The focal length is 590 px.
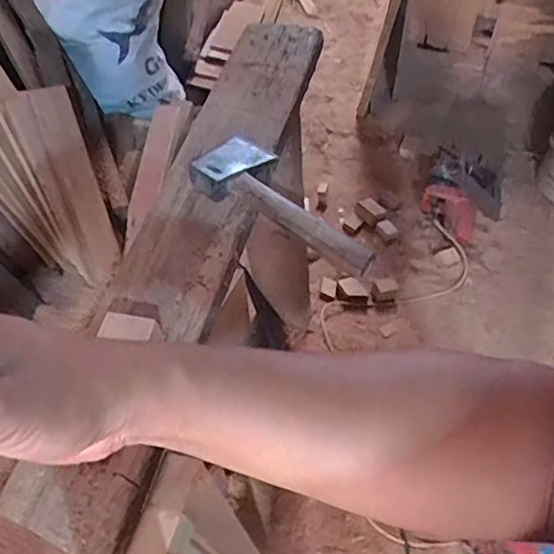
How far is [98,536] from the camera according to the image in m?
0.535

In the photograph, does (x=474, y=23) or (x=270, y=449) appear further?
(x=474, y=23)

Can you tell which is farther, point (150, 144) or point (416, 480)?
point (150, 144)

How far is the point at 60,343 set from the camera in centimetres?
27.8

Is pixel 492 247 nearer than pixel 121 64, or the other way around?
pixel 121 64

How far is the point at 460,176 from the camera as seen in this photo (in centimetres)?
168.7

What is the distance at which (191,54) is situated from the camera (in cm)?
200.0

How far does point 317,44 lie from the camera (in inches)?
35.12

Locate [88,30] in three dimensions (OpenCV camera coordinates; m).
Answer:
(-0.453, -0.592, 1.424)

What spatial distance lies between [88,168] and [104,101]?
0.352 metres

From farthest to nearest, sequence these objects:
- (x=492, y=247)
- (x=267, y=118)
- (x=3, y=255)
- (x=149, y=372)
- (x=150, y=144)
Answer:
(x=492, y=247) → (x=150, y=144) → (x=3, y=255) → (x=267, y=118) → (x=149, y=372)

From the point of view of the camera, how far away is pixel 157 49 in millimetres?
1651

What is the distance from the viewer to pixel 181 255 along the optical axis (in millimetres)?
709

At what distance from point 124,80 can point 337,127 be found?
0.787 m

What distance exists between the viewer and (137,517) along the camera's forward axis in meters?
0.578

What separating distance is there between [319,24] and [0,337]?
7.807ft

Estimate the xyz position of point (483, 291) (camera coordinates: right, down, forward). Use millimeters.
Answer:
(574, 41, 1647)

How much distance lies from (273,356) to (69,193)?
1.105m

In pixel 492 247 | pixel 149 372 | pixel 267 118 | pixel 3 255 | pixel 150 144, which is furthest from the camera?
pixel 492 247

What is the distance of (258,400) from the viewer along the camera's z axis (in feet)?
1.005

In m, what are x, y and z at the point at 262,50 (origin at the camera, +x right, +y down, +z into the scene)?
(-0.021, -0.344, 0.901)

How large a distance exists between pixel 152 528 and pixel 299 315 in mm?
857

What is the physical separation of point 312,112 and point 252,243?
950 millimetres
